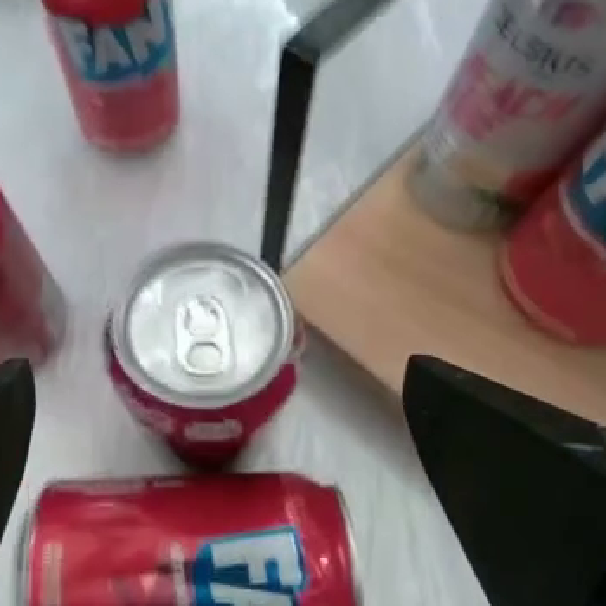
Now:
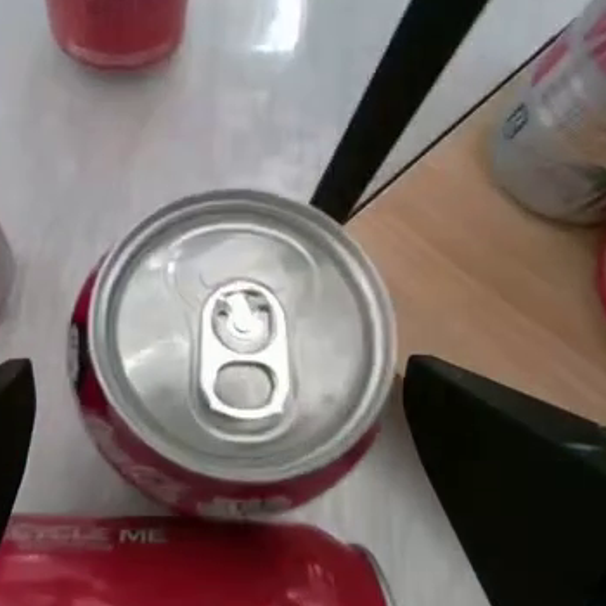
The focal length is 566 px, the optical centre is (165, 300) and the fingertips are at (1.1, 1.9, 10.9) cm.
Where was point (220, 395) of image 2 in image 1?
[191, 363]
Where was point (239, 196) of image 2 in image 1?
[196, 247]
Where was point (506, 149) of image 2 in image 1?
[421, 182]
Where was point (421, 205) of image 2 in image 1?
[364, 228]
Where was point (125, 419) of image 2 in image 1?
[137, 384]
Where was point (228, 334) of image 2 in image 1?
[193, 328]
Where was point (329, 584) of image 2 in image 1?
[306, 509]
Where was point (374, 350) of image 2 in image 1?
[282, 328]
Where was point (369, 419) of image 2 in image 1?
[279, 363]
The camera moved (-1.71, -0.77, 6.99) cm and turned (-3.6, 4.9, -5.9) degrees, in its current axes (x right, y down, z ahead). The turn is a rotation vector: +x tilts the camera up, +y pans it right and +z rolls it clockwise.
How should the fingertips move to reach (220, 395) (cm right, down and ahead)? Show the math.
In image 1: (191, 363)
Lens distortion: small
Corrected for the turn = (191, 363) rotated by (3.6, -4.9, 5.9) degrees = (138, 327)
Disparity in x = 138 - 220 = -82 px
Pixels from centre = 138 - 165 = -27 px
Depth = (focal length · move right - pixels from centre · move ahead) / disparity = (566 · (-1.71) - (-27) · 6.99) / (-82) = (-967.86 - (-188.73)) / (-82) = -779.13 / (-82) = 9.5 cm
Right of the camera = (x - centre x) · depth / focal length = (220 - 165) · 9.5 / 566 = 0.9 cm
Down from the camera = (y - centre y) · depth / focal length = (395 - 300) · 9.5 / 566 = 1.6 cm
Offset = (right, down, depth) - fingertips = (0.9, 1.6, 9.5) - (1.1, 1.9, 10.9) = (-0.2, -0.3, -1.4) cm
Would the fingertips close on that exact spot? yes
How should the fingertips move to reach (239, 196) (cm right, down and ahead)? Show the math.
In image 1: (196, 247)
Lens distortion: small
Corrected for the turn = (196, 247) rotated by (3.6, -4.9, 5.9) degrees = (155, 212)
Disparity in x = 155 - 239 = -84 px
Pixels from centre = 155 - 165 = -10 px
Depth = (focal length · move right - pixels from centre · move ahead) / disparity = (566 · (-1.71) - (-10) · 6.99) / (-84) = (-967.86 - (-69.9)) / (-84) = -897.96 / (-84) = 10.7 cm
Right of the camera = (x - centre x) · depth / focal length = (239 - 165) · 10.7 / 566 = 1.4 cm
Down from the camera = (y - centre y) · depth / focal length = (196 - 300) · 10.7 / 566 = -2.0 cm
Offset = (right, down, depth) - fingertips = (1.4, -2.0, 10.7) - (1.1, 1.9, 10.9) = (0.3, -3.9, -0.2) cm
Would the fingertips close on that exact spot? no
